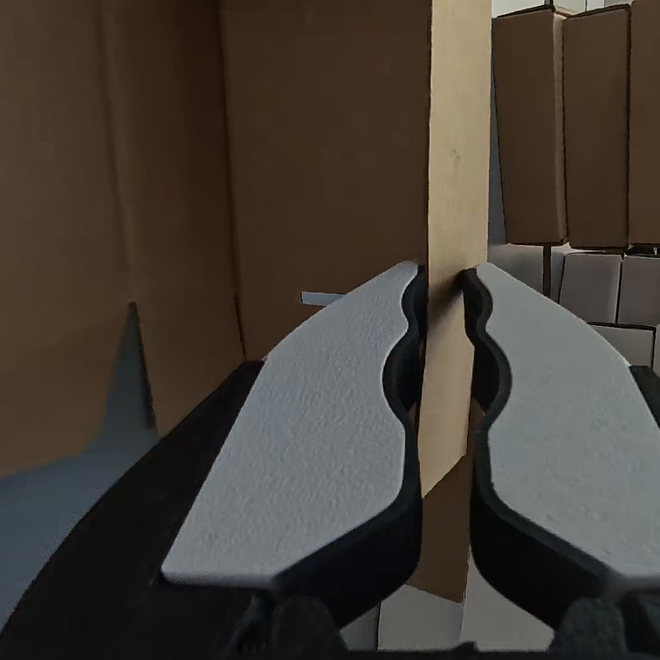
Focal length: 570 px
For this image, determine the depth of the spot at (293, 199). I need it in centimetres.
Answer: 18.8 cm
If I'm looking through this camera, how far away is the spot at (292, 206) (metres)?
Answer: 0.189 m
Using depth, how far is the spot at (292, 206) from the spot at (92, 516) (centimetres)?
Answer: 12.8 cm
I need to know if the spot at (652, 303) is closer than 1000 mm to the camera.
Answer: yes
